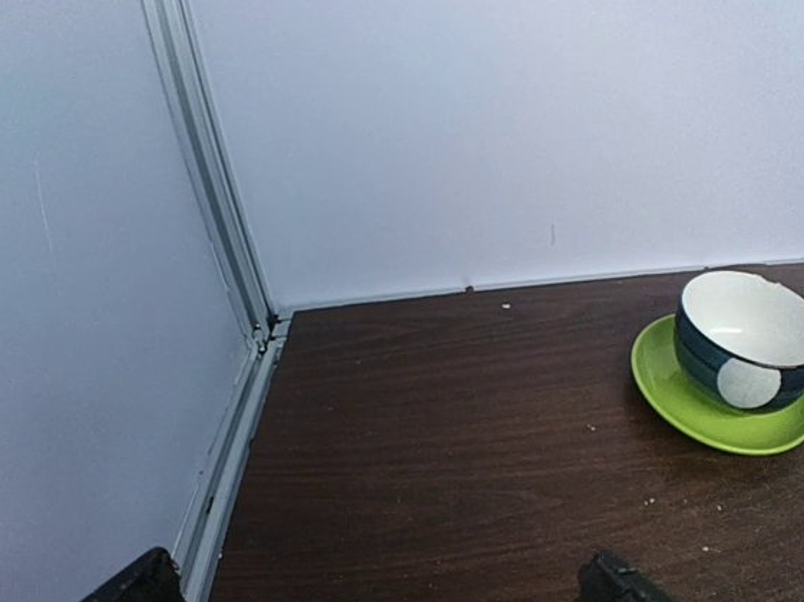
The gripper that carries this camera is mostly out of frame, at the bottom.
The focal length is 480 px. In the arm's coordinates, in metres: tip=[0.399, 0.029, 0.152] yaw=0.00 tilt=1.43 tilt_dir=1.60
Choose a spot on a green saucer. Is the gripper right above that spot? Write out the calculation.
Green saucer: at (717, 426)
Going straight down, the gripper lands: below the image
Error right in the image ~ 0.200 m
Error up in the image ~ 0.136 m
Image right, in the arm's axes = (cos(yaw), sin(yaw)) = (cos(0.00), sin(0.00)) = (1.000, 0.000)
Image up, in the arm's axes = (-sin(yaw), cos(yaw)) = (0.000, 1.000)
Move = error right * image right + error up * image up = 0.200 * (1.000, 0.000) + 0.136 * (0.000, 1.000) = (0.200, 0.136) m
Target = tip + move = (0.399, 0.029) + (0.200, 0.136) = (0.599, 0.165) m
Distance to move = sqrt(0.200**2 + 0.136**2) = 0.242 m
Lined up (within 0.02 m)? 0.242 >= 0.02, so no
